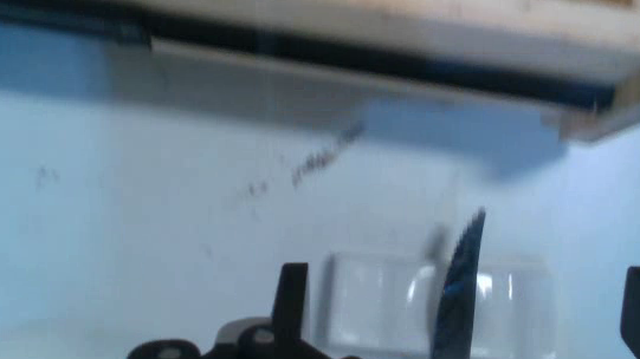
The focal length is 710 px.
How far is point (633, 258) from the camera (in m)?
0.348
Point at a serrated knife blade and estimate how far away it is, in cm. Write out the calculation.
Location: (458, 292)
Edge pixels: (440, 303), (475, 307)
Span in the image = sqrt((475 - 440)^2 + (307 - 303)^2) = 35 px
True span: about 1.5 cm
Depth = focal length * true span / span in the image = 710 * 1.5 / 35 = 30.4 cm
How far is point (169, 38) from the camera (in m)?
0.295
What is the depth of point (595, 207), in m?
0.351
